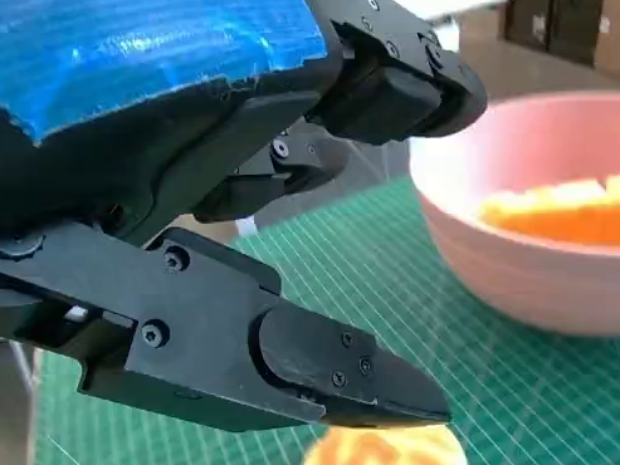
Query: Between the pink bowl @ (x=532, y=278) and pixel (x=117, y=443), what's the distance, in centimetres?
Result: about 24.5 cm
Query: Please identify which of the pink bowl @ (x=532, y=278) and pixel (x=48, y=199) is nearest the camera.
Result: pixel (x=48, y=199)
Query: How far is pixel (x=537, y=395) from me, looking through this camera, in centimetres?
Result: about 26.2 cm
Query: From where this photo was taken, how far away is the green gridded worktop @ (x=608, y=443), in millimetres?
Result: about 233 mm
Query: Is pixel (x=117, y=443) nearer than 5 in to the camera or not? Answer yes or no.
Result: no
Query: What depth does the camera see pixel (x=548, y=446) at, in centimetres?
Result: about 23.7 cm
